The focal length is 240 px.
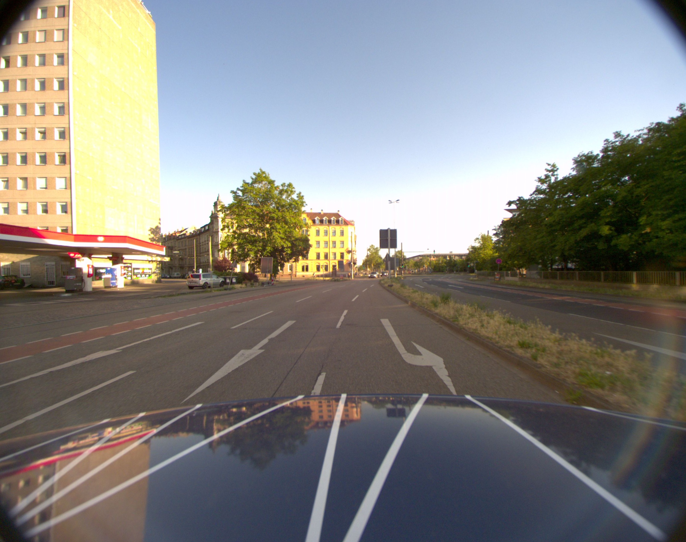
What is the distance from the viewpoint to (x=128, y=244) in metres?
19.1

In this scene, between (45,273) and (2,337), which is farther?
(45,273)

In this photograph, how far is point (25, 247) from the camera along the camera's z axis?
56.3ft

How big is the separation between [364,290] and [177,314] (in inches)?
519

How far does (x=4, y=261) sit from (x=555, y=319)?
161 ft

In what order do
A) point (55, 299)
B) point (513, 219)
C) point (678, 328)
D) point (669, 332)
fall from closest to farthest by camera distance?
point (669, 332), point (678, 328), point (55, 299), point (513, 219)

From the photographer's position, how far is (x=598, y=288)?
18.8m

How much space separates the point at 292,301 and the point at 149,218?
122ft

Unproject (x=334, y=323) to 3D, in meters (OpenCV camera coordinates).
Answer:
(-0.31, 1.62, 7.82)

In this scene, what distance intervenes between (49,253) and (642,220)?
46.4 metres

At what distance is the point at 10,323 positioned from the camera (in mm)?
9041

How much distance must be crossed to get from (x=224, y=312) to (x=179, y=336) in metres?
4.00

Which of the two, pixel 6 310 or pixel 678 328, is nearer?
pixel 678 328

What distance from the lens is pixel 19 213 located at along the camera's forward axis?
2695cm

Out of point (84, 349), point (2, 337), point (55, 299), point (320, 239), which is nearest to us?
point (84, 349)

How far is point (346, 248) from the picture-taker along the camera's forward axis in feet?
234

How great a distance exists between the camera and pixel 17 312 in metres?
11.2

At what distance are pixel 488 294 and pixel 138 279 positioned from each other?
43985 millimetres

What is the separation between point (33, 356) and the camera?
18.0 ft

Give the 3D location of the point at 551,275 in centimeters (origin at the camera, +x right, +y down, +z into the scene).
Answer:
(2271, 22, 2637)

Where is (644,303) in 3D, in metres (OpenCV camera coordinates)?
(14.61, 1.46, 11.74)

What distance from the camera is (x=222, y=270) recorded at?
3239cm

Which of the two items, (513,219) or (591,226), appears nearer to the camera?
(591,226)
